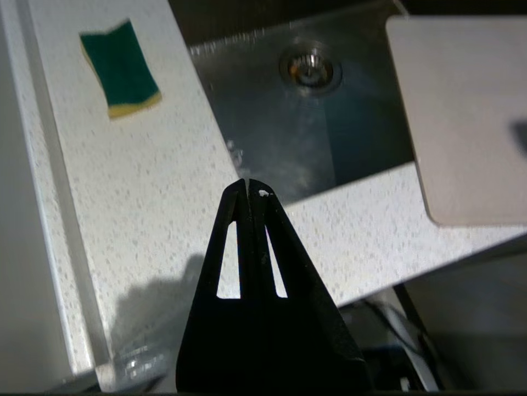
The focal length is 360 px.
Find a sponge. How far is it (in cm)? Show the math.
Position in the image: (121, 68)
Edges: (97, 76), (144, 58)
Apparent span = √((144 − 97)² + (76 − 58)²) = 50 px
Physical span ≈ 5.1 cm
Depth = focal length × physical span ÷ apparent span = 360 × 5.1 ÷ 50 = 36.7 cm
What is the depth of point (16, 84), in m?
0.324
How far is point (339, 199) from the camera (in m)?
0.341
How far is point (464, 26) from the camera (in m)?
0.413
